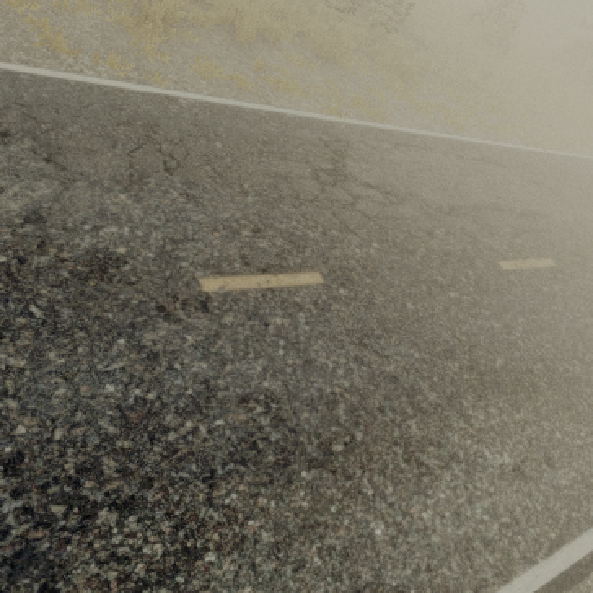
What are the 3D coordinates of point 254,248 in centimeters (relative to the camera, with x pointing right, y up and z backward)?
(-54, 63, -647)

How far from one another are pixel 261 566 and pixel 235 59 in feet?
27.8

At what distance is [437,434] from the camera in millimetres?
6436

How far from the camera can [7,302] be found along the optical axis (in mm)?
4409

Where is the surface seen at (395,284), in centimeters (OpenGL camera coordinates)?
(133, 23, -755)

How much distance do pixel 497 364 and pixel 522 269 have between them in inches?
106

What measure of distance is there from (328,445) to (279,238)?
261 centimetres

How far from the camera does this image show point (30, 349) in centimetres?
433

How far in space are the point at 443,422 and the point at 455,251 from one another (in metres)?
3.32

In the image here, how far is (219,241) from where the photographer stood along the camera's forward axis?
20.4 feet

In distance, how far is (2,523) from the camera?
3.67 meters

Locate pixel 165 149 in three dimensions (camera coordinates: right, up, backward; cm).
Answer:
(-178, 201, -669)

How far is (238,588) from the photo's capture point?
14.4 ft

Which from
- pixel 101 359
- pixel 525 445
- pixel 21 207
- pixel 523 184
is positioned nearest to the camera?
pixel 101 359

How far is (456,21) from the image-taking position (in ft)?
61.7

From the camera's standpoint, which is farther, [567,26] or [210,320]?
[567,26]

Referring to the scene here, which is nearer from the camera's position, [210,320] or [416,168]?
[210,320]

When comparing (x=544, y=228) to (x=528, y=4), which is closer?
(x=544, y=228)

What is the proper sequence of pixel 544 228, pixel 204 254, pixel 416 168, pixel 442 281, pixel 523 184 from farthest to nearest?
pixel 523 184, pixel 544 228, pixel 416 168, pixel 442 281, pixel 204 254

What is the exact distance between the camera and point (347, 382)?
609 cm

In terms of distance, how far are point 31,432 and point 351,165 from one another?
665 centimetres

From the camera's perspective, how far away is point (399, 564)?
532 cm

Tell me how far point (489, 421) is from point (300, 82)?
7.15 meters
